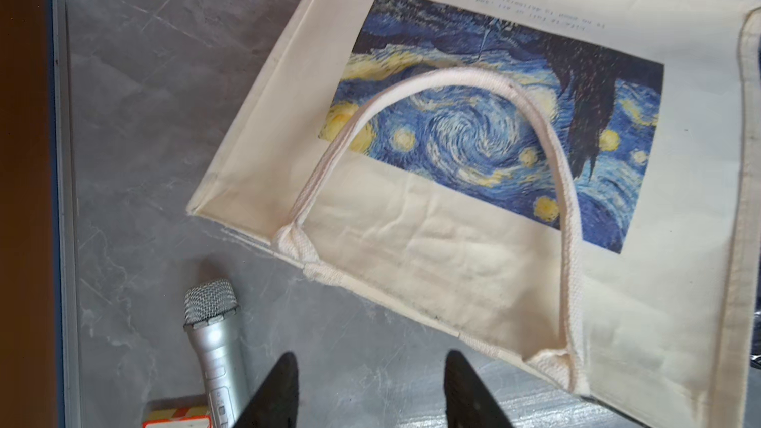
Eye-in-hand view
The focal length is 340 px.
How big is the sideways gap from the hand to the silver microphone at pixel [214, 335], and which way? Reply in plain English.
I'd say 143 mm to the left.
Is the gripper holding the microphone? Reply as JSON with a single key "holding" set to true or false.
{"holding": false}
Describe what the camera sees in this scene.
A cream cloth bag with a printed painting and a looped handle lies on a grey, marble-like surface. A silver microphone rests to the left of it, next to a partly visible red and yellow item at the bottom edge. Two dark gripper fingers reach in from the bottom of the view.
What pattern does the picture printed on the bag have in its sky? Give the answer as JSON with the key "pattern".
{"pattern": "blue swirls with yellow glowing spots"}
